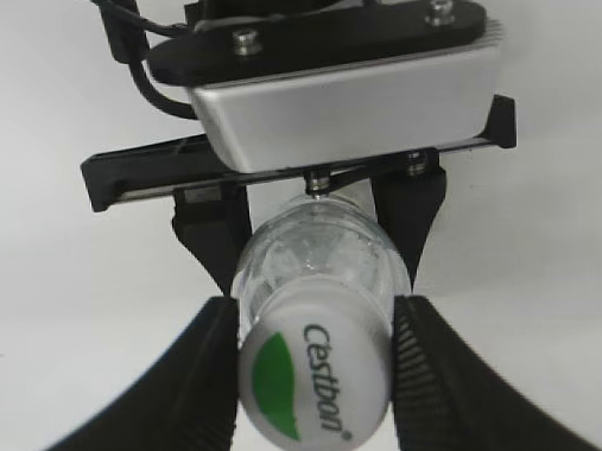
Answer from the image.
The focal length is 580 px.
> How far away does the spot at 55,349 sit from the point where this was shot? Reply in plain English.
Its depth is about 306 mm.
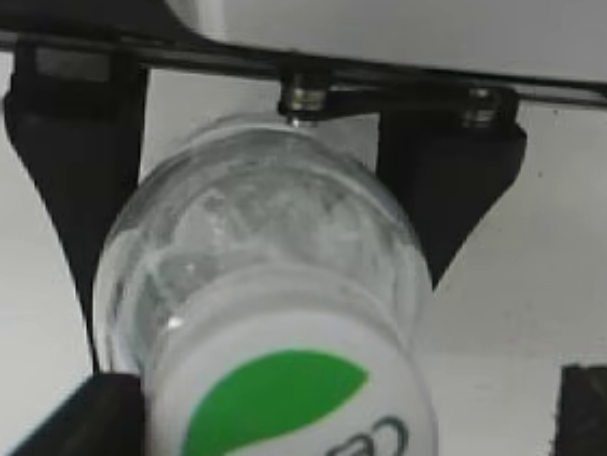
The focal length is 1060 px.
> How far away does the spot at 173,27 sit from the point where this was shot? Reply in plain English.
Its depth is about 191 mm.
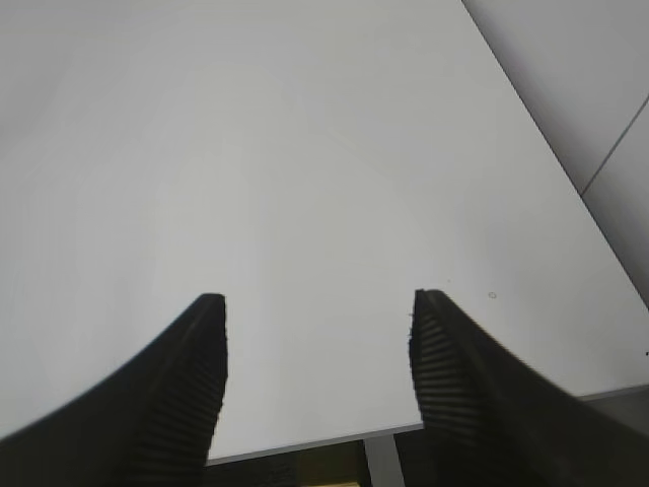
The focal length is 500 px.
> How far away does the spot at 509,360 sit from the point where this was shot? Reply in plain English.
Its depth is about 87 mm.
